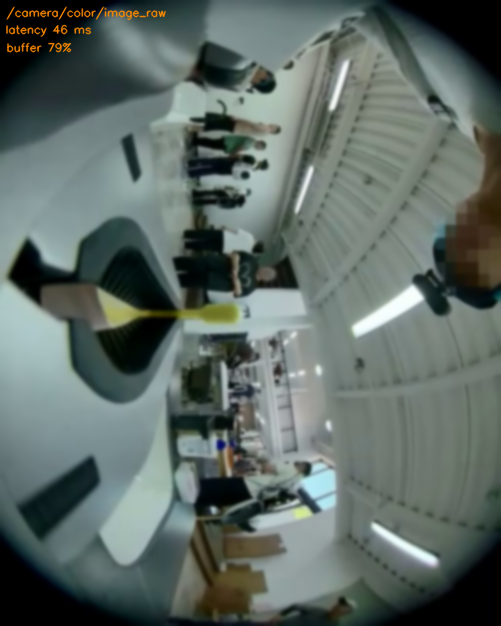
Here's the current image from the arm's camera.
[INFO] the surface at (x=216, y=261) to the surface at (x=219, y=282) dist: 21 cm
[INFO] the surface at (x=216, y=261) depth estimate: 137 cm
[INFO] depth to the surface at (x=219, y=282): 138 cm
